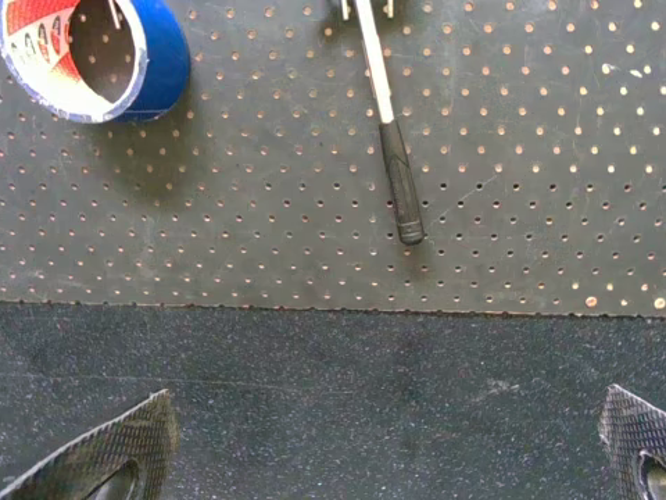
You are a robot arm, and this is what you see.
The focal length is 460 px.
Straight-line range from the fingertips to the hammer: 24.7 cm.
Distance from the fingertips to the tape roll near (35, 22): 33.6 cm.
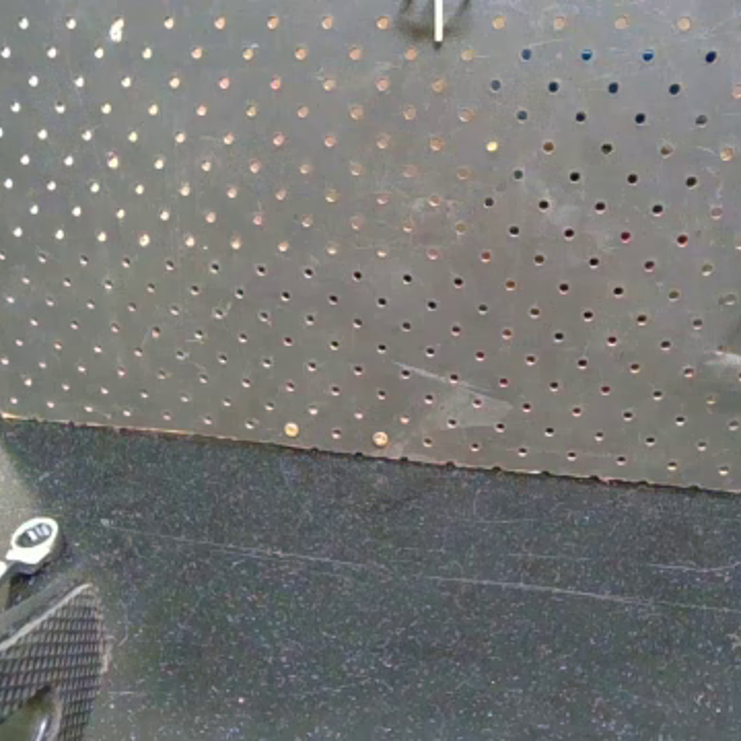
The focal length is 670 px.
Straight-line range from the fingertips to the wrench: 29.8 cm.
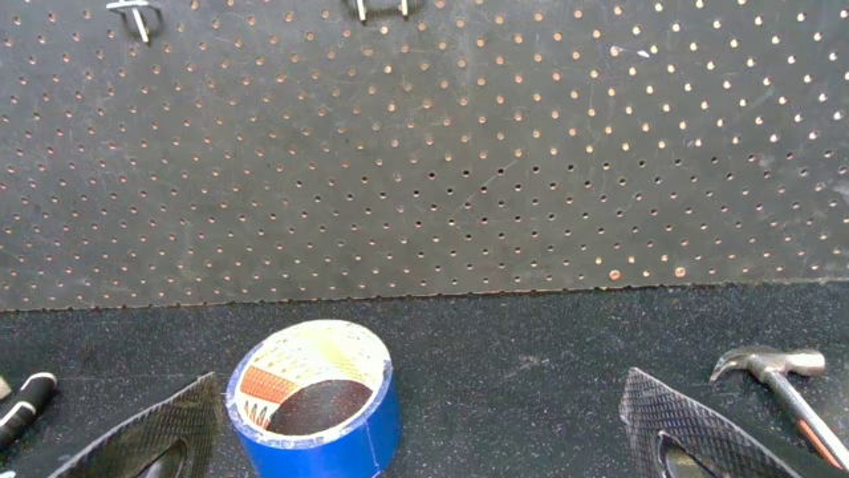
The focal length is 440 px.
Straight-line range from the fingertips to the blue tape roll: 15.0 cm.
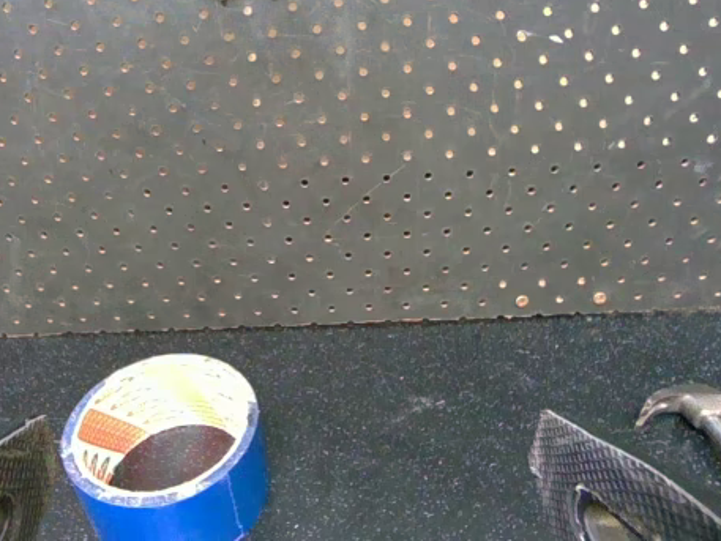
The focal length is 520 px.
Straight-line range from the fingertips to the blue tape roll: 15.2 cm.
